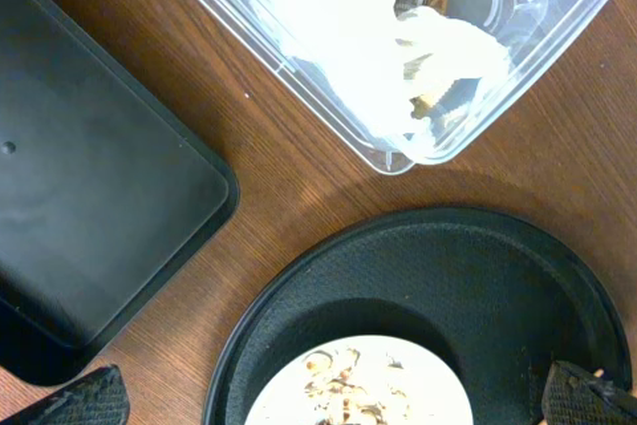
Rotate the picture 90 degrees clockwise: which edge, bottom or top, is the round black tray at (449, 278) now closer to? -> Bottom
Swinging the camera left or right: which one points it more at the shallow black rectangular tray at (77, 194)? -> Left
